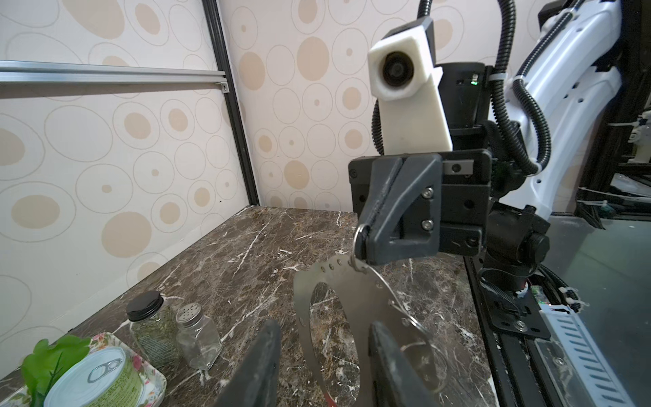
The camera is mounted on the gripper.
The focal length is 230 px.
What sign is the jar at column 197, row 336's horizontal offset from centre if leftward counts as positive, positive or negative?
positive
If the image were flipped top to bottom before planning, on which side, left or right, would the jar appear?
left
